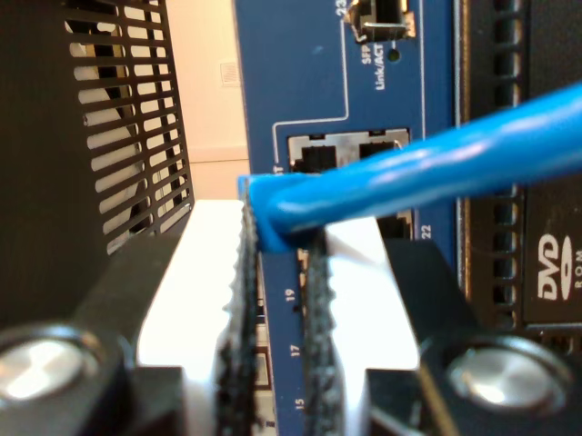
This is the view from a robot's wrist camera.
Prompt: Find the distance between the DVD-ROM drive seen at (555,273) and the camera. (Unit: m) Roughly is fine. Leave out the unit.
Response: 0.12

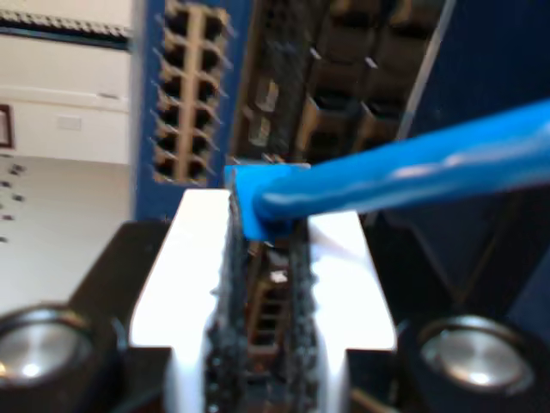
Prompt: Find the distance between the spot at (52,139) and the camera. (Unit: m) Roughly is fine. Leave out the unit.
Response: 3.11

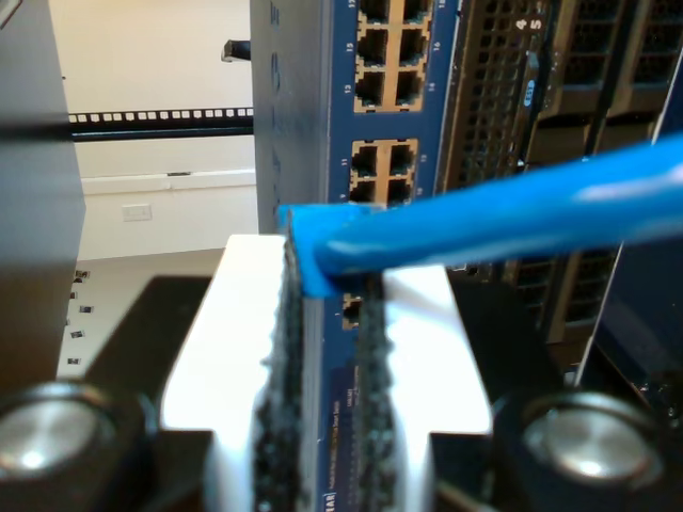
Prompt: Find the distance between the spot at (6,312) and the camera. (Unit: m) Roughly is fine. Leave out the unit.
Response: 0.35

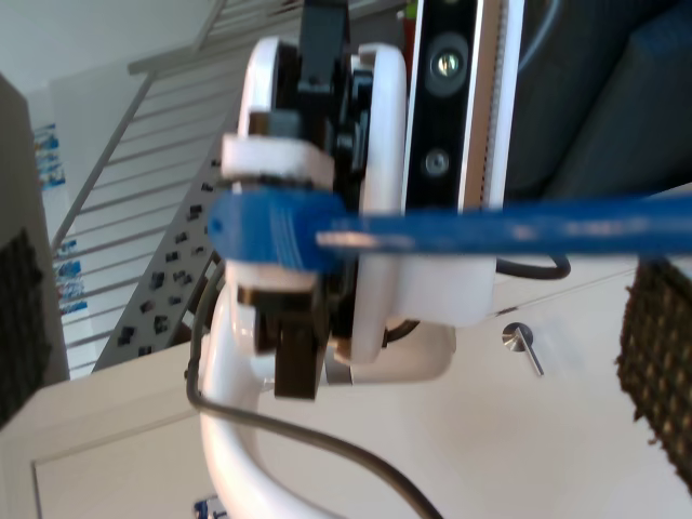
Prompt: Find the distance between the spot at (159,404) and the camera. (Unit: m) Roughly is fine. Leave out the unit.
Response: 1.53

